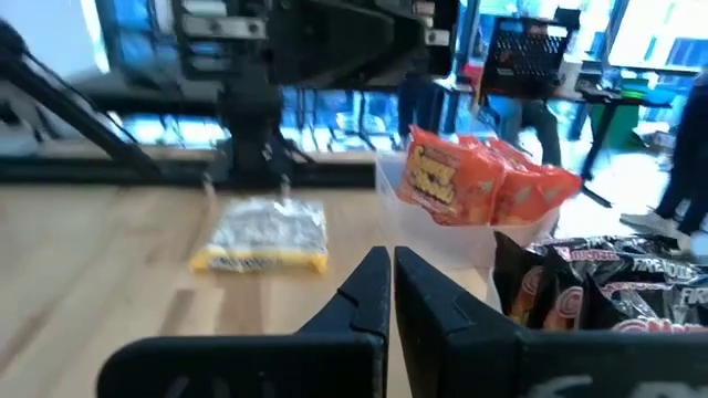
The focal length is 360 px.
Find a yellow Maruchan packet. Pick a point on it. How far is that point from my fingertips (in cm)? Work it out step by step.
Where the fingertips would meet: pixel (395, 260), depth ≈ 10.9 cm
Yellow Maruchan packet: pixel (269, 237), depth ≈ 37.5 cm
Forward = object depth − fingertip depth = 37.5 − 10.9 = 26.6 cm
Right of the fingertips ≈ -10.6 cm
Down from the fingertips ≈ 2.1 cm
Distance = √(forward² + right² + down²) = √(26.6² + (-10.6)² + 2.1²) = 28.7 cm
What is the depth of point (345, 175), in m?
0.576
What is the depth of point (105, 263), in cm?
35.9
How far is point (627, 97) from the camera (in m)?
2.439
